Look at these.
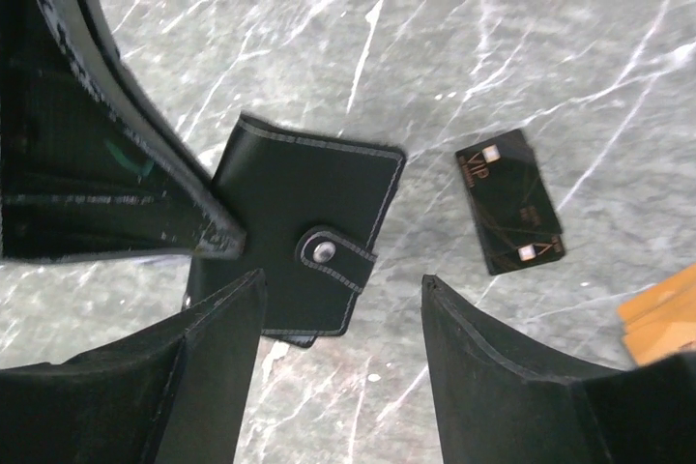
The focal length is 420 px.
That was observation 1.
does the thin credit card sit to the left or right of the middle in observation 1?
right

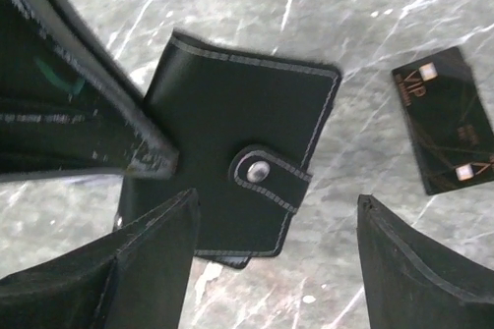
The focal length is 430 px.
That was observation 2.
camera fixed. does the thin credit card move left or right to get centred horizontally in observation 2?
left

